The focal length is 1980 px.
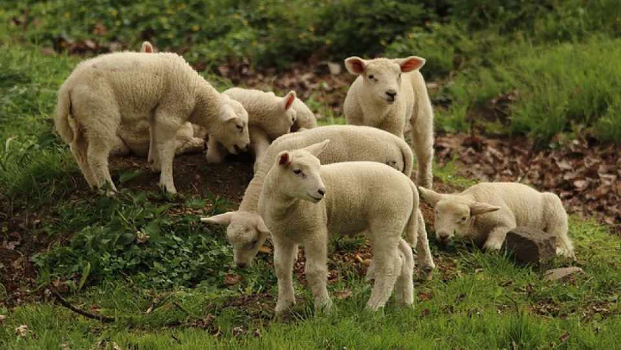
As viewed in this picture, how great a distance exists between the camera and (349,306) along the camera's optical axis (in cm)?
1398

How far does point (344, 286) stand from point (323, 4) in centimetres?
1656

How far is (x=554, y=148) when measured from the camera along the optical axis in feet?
79.3

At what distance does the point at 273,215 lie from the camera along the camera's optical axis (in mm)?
13250

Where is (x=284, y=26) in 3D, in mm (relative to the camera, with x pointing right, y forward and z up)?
(-407, 30734, 2296)

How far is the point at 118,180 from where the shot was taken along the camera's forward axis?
17.6 metres

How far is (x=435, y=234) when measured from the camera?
1709 cm

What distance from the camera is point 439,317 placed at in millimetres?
13797

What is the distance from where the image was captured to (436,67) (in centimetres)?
2820

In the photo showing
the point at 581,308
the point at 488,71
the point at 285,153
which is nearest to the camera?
the point at 285,153

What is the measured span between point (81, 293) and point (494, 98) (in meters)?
12.0

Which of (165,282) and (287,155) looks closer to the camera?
(287,155)

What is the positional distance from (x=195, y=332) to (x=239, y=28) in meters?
18.1

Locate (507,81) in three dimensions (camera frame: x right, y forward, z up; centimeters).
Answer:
(263, 2637, 124)

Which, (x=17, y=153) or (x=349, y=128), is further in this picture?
(x=17, y=153)

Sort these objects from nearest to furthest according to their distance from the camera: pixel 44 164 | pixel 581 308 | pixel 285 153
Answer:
pixel 285 153, pixel 581 308, pixel 44 164

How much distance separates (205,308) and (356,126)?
2302mm

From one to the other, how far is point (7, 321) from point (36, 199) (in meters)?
3.44

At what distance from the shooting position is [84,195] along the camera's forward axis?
17.3m

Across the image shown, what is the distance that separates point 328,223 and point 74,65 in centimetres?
1234

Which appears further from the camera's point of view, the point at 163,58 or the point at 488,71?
the point at 488,71

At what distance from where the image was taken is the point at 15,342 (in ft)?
43.2

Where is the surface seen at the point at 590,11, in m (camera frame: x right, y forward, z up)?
(3.99, 28.14, 2.32)
